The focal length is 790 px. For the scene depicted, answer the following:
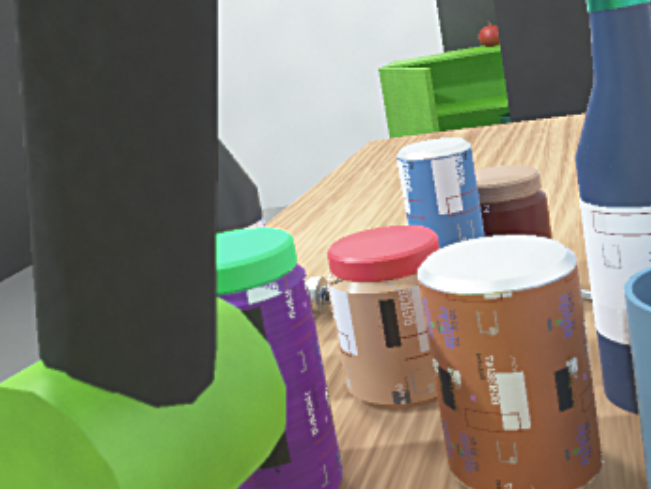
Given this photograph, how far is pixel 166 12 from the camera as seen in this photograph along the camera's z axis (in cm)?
21.2

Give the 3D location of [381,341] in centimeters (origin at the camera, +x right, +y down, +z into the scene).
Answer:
(3.2, 5.6, 47.6)

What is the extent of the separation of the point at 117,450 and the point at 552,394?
20.9 centimetres

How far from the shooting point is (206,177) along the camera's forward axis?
0.244 m

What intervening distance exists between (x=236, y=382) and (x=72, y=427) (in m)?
0.065

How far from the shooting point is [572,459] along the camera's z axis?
0.382 meters

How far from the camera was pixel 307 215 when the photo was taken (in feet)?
3.310

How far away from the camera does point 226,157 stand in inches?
19.61

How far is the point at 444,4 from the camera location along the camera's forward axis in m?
2.245

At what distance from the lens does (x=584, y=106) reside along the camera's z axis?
1588 mm

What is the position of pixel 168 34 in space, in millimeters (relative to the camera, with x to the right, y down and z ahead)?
(-44, -59, 215)

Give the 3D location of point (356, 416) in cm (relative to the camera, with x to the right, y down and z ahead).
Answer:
(1.8, 10.3, 49.3)

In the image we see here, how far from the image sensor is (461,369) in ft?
1.237

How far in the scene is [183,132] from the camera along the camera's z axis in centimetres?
22.9
